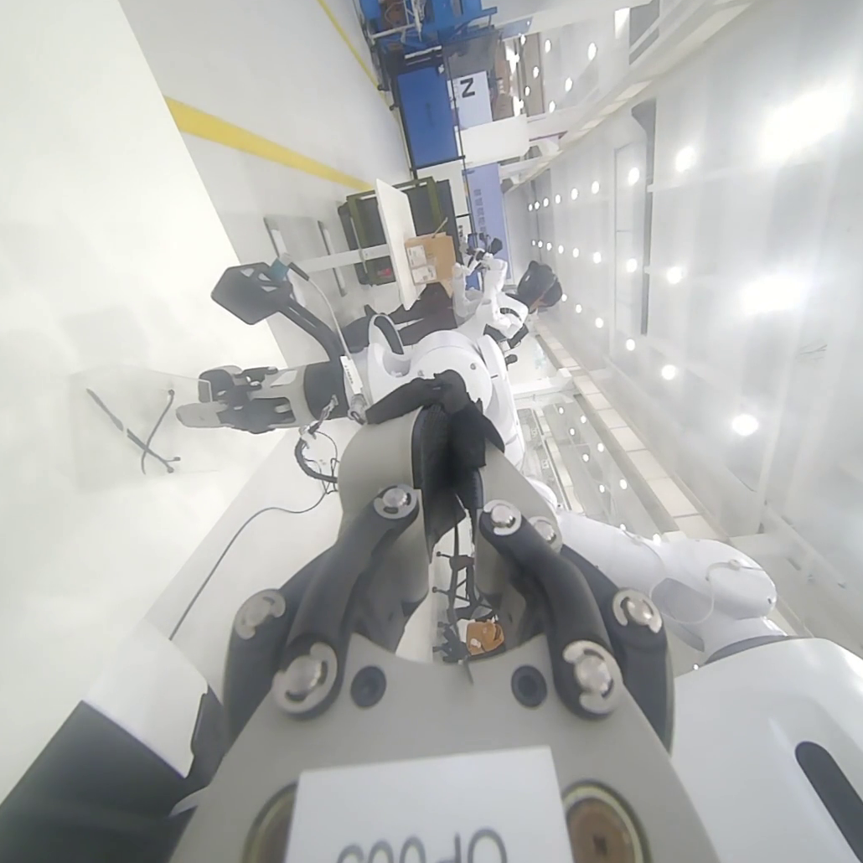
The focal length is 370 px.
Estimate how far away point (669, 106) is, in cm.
486.5
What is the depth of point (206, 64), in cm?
158.9
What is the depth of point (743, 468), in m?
4.746
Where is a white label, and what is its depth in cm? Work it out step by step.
Location: (361, 827)
Endpoints: (296, 806), (561, 806)
Apparent size = 561 - 296 = 265 px
Actual size ~ 3.5 cm
Distance from the camera = focal length * actual size / apparent size = 370 * 3.5 / 265 = 4.9 cm
